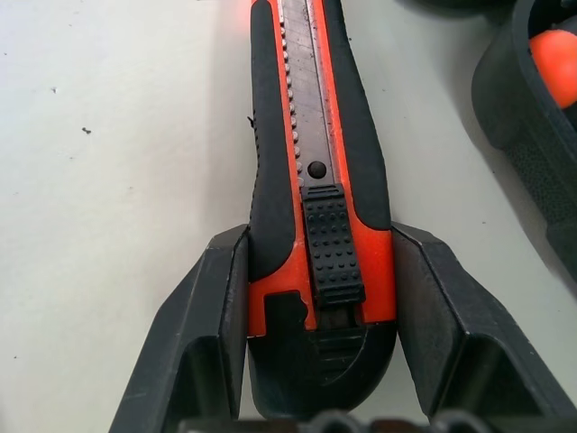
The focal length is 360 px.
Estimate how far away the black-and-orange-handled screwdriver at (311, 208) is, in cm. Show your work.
True span ≈ 3.5 cm
Opposite edges: (251, 208), (389, 208)
Apparent span = 389 - 251 = 138 px
Distance = focal length × true span / apparent span = 360 × 3.5 / 138 = 9.1 cm
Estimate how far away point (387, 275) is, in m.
0.087
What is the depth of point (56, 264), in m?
0.102
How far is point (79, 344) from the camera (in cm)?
9.5
